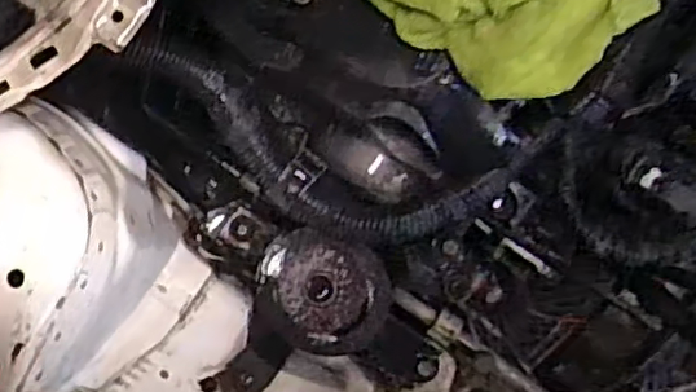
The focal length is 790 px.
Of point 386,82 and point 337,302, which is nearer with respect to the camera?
point 386,82

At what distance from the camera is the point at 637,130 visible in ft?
1.945

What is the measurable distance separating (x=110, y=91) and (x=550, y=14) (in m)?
0.396

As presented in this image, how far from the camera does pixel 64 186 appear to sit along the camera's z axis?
44.8cm

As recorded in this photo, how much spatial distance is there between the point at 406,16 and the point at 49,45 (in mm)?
206

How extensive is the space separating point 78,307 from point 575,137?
335 mm

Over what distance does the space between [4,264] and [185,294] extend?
19.4 cm

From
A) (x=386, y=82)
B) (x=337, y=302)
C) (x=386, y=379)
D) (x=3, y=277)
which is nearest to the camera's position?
(x=3, y=277)

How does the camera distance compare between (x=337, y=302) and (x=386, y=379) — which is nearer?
(x=337, y=302)

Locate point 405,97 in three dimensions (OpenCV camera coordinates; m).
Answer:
(0.032, -0.060, 0.502)

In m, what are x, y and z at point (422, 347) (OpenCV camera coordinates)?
(0.058, 0.129, 0.712)

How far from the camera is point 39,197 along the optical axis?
438 mm

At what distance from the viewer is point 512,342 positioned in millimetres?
1117

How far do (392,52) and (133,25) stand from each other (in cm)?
15.9

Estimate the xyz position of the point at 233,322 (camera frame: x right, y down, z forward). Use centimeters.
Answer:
(-9.0, 9.9, 61.6)

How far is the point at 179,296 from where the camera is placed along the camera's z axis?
23.65 inches

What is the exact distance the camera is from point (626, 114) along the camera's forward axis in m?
0.580

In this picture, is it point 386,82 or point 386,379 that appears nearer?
point 386,82

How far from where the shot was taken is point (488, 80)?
0.479 metres

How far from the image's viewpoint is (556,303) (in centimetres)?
109.1

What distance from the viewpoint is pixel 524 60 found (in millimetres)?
483

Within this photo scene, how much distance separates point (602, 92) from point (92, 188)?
1.080 feet

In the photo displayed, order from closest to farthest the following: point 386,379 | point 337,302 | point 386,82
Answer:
1. point 386,82
2. point 337,302
3. point 386,379
